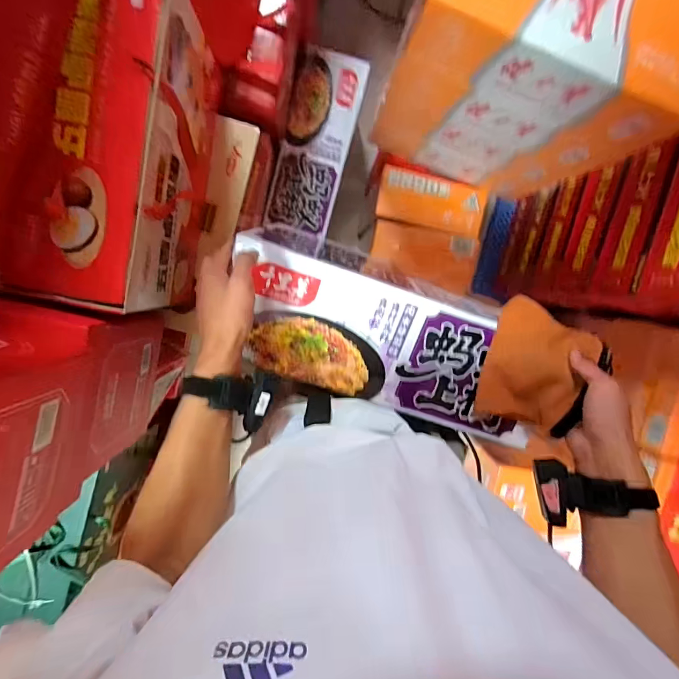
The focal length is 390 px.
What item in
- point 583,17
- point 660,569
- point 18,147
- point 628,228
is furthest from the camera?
point 628,228

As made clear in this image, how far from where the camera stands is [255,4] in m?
0.768

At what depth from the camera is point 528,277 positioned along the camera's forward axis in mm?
1175

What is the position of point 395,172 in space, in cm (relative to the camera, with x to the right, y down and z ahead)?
(13.8, -41.5, 98.1)

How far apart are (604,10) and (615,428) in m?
0.518

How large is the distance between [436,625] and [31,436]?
1.214 feet

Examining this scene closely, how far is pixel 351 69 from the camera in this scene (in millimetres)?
999

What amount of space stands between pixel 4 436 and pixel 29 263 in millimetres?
264

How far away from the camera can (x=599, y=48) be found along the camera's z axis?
19.65 inches

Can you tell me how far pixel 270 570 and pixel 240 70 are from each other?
868 millimetres

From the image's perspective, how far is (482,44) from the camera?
51.9 cm

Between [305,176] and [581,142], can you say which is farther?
[305,176]

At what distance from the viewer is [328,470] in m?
0.381

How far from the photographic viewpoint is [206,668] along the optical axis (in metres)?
0.195

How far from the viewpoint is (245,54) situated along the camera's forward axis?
786 mm

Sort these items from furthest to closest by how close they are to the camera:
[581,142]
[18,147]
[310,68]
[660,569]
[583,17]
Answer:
[310,68]
[581,142]
[583,17]
[18,147]
[660,569]

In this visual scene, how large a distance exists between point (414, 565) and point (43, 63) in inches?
24.21

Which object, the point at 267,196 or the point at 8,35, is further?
the point at 267,196

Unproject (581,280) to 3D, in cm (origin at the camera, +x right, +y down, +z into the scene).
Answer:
(59.4, -14.5, 96.8)

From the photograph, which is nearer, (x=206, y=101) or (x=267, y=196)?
(x=206, y=101)

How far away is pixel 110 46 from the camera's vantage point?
459mm

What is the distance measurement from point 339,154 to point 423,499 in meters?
0.920

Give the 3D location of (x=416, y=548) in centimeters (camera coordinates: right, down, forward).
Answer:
(5.6, 15.2, 28.7)
